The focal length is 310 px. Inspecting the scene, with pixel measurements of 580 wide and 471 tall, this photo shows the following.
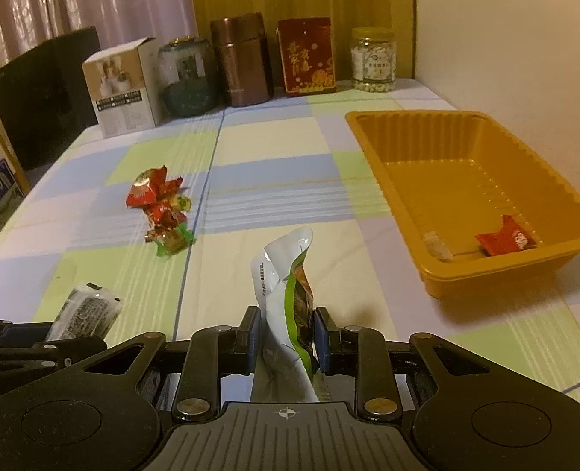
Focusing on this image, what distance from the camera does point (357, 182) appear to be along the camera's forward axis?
0.372m

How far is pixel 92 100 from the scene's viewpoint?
20.96 inches

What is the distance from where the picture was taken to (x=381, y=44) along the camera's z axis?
1.809 feet

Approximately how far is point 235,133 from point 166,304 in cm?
34.7

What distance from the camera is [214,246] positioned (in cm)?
31.5

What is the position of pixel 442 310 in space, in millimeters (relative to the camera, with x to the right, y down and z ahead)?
(121, 59, 229)

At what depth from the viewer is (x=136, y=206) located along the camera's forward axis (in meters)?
0.384

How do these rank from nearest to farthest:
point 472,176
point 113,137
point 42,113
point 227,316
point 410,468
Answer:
point 410,468
point 227,316
point 472,176
point 113,137
point 42,113

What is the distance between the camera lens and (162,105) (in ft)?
1.992

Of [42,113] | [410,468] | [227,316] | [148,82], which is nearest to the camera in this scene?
[410,468]

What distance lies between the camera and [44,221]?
1.262 ft

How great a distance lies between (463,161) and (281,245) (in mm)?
356

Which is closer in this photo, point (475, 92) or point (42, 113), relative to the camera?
point (475, 92)

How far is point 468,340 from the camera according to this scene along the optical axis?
0.206 metres

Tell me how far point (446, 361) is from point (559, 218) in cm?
28.7

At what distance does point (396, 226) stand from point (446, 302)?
0.323 ft

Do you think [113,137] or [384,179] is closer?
[384,179]

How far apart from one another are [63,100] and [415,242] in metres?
0.939

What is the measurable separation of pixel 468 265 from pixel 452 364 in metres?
0.126

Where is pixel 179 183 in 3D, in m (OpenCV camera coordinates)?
(-0.143, -0.068, 0.397)

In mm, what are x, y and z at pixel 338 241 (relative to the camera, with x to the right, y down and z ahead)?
(46, 6, 300)

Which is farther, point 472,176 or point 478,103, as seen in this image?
point 478,103

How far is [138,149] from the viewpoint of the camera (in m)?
0.522
